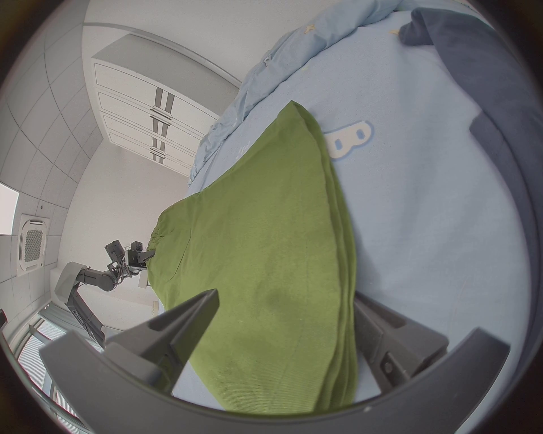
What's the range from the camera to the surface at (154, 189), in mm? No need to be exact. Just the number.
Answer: 2258
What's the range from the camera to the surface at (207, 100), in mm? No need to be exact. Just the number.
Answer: 978
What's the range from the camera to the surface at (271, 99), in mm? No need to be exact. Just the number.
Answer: 301
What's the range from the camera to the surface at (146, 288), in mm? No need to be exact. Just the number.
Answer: 2379
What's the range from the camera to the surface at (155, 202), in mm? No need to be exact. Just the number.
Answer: 2365
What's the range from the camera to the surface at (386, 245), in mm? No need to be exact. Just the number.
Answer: 60
